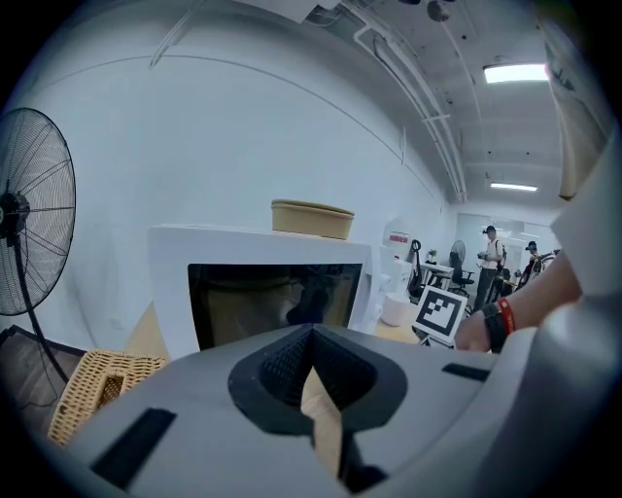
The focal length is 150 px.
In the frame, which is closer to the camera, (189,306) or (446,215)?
(189,306)

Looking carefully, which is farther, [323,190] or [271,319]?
[323,190]

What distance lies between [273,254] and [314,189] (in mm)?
985

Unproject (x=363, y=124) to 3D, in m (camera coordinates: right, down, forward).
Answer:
(0.555, -1.332, 1.227)

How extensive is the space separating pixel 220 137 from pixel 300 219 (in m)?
0.90

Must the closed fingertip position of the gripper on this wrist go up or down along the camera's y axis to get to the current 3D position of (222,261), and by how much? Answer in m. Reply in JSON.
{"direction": "up", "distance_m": 0.041}

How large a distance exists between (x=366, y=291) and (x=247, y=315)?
22.7 centimetres

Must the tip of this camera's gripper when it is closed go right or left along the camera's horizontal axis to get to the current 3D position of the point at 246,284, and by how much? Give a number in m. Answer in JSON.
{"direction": "left", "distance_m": 0.084}

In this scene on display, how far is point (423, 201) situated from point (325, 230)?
285.0 cm

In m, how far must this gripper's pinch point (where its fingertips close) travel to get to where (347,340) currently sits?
0.04

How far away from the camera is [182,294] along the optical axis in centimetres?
12.4

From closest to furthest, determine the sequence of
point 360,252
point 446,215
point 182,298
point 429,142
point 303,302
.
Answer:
point 182,298, point 303,302, point 360,252, point 429,142, point 446,215

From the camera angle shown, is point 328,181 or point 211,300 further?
point 328,181

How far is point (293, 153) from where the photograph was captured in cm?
91.3

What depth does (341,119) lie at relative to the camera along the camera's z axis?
107.7cm

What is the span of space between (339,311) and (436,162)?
421.6cm

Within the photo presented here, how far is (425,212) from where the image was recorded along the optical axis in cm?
227.9

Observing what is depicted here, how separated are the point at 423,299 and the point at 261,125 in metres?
1.17

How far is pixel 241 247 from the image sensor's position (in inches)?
5.94

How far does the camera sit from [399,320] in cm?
43.4

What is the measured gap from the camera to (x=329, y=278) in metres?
0.23

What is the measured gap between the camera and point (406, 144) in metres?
1.72

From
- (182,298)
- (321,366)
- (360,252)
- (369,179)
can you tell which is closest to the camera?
(321,366)

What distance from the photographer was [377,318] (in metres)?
0.34

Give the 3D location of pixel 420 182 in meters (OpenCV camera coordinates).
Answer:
(1.861, -1.155, 2.051)

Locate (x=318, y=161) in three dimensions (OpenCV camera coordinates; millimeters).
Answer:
(53, -671, 1025)

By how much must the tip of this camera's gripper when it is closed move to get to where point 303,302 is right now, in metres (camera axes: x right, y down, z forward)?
(-0.020, 0.027, 0.104)
